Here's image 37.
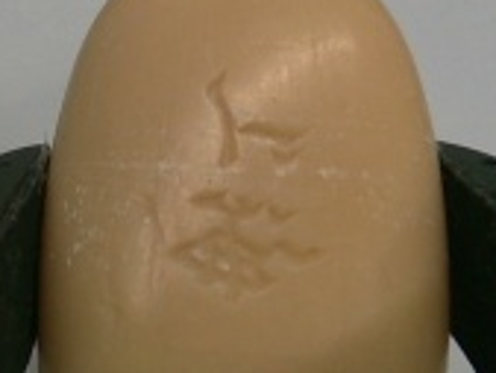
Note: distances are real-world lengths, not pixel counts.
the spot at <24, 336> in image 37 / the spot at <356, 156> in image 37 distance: 4.8 cm
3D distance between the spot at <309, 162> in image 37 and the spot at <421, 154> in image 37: 1.7 cm
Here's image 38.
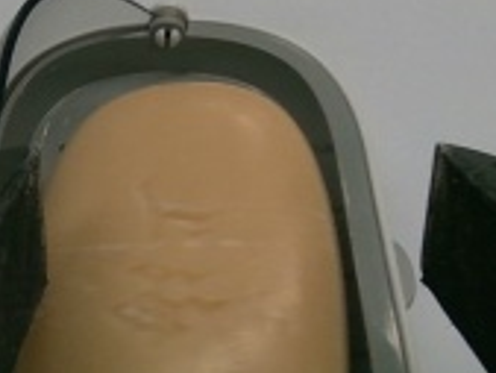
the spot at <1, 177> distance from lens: 8.3 cm
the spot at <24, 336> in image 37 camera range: 8.0 cm
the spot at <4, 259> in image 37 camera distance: 7.1 cm
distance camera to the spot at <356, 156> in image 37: 8.3 cm
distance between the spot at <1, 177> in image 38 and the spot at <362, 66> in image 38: 16.0 cm
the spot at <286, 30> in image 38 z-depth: 22.5 cm
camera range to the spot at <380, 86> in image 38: 21.6 cm
